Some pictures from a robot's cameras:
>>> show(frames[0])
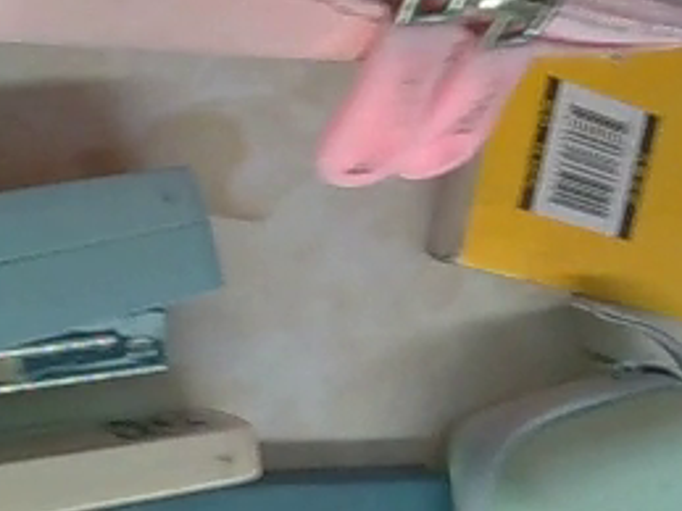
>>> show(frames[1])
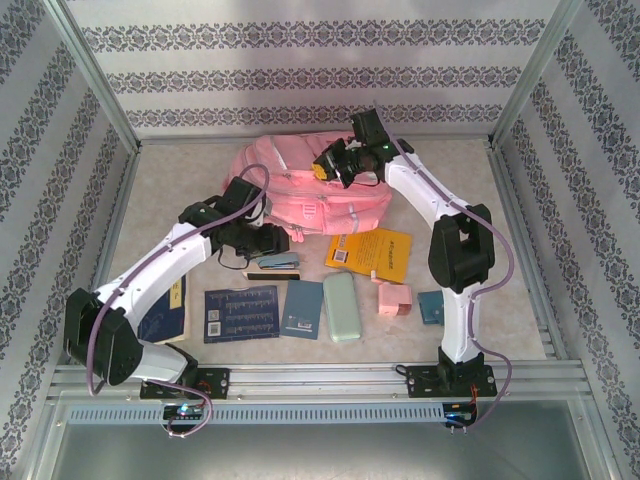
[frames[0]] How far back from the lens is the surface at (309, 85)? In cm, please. 25.4 centimeters
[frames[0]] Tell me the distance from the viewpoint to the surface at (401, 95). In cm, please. 14.1 centimeters
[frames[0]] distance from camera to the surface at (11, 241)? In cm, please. 19.1 centimeters
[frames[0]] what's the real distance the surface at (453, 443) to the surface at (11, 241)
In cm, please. 12.9 centimeters
